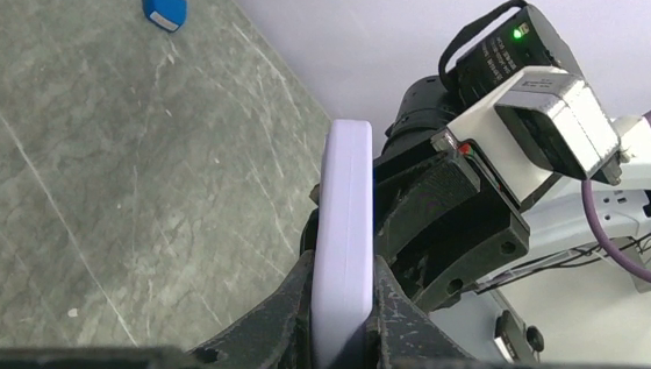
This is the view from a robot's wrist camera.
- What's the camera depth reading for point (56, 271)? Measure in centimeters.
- 36.4 cm.
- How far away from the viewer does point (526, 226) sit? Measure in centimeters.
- 24.6 cm.
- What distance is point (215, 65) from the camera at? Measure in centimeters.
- 61.6 cm.
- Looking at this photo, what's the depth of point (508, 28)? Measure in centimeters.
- 27.5 cm.
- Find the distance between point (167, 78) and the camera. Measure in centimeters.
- 54.2 cm.
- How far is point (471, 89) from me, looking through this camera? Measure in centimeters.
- 28.8 cm.
